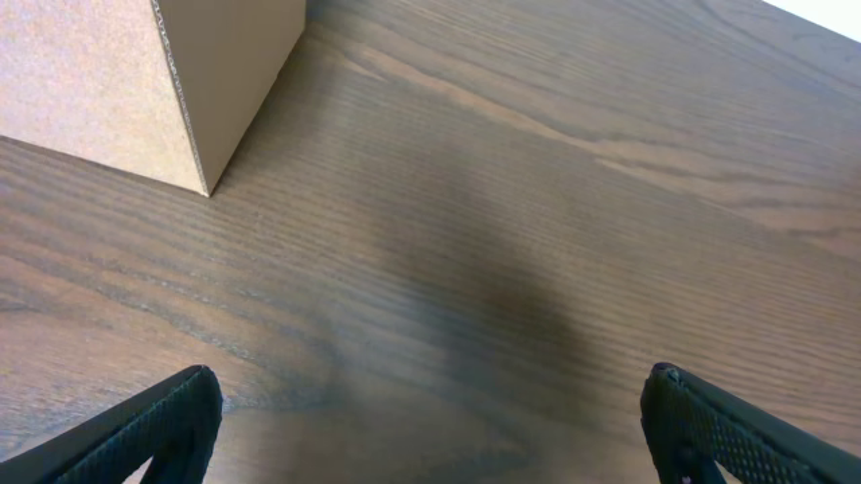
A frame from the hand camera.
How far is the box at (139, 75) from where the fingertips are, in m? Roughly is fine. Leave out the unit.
0.14
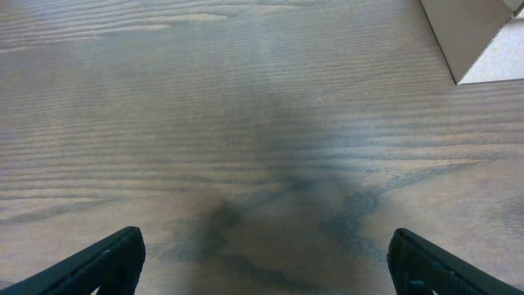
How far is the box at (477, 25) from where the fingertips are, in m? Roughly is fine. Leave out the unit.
0.20
